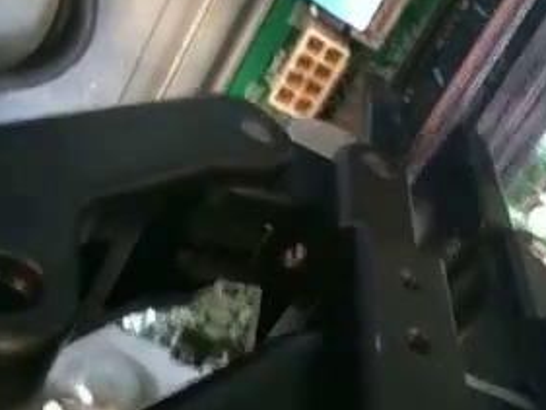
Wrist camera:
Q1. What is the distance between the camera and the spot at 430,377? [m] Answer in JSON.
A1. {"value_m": 0.077}

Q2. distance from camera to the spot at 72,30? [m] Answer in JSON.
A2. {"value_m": 0.179}

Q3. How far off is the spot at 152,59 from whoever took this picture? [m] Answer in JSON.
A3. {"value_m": 0.185}

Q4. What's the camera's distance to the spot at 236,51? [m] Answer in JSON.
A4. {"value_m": 0.178}

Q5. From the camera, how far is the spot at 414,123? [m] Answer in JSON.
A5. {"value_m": 0.148}

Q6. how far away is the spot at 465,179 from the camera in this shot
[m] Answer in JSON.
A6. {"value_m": 0.135}

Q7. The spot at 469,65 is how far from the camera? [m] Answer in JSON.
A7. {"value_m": 0.138}

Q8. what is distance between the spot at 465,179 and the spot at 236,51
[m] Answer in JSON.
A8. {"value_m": 0.068}

